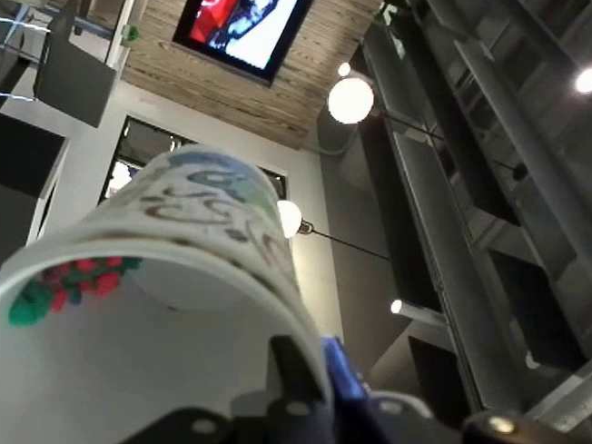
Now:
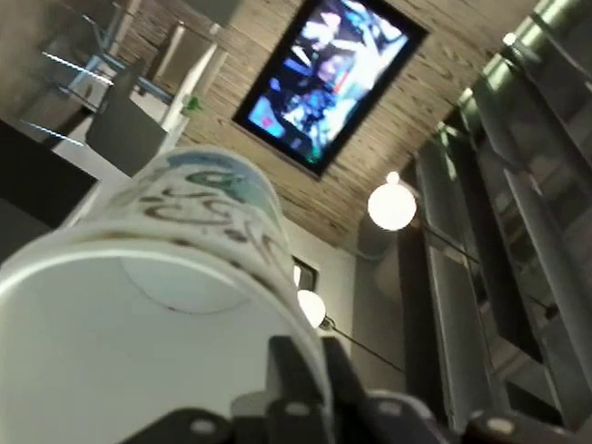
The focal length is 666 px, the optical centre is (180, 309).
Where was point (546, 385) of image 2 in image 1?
[526, 245]
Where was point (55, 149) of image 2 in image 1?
[1, 109]
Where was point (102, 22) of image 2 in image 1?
out of view
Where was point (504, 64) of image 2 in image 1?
out of view
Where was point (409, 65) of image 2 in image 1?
out of view
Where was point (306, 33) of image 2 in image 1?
out of view
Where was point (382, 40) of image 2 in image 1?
out of view
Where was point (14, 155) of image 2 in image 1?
out of view
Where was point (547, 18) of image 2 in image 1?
out of view
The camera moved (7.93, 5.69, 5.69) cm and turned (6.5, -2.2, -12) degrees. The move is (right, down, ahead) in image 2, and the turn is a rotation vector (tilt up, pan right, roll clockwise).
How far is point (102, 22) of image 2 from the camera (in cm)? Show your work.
In image 1: out of view, so can't triangulate
Depth ≈ 365.0 cm
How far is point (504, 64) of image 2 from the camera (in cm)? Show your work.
In image 1: out of view, so can't triangulate
Depth ≈ 369.9 cm
